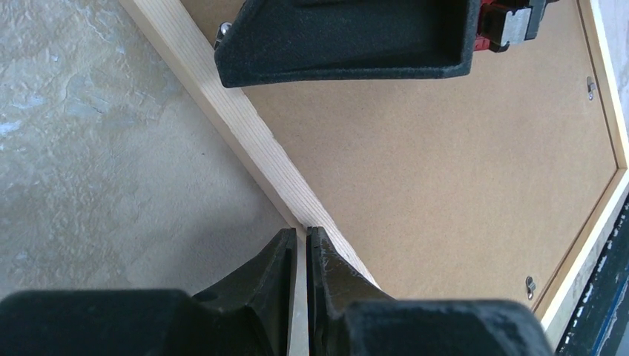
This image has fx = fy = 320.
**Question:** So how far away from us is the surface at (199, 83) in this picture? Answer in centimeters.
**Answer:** Depth: 13.3 centimeters.

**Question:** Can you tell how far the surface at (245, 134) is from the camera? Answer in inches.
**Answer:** 5.7 inches or so.

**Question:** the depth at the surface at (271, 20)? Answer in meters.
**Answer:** It's roughly 0.097 meters from the lens.

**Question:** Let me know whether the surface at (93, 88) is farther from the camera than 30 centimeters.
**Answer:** Nope.

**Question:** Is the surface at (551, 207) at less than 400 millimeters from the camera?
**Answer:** Yep.

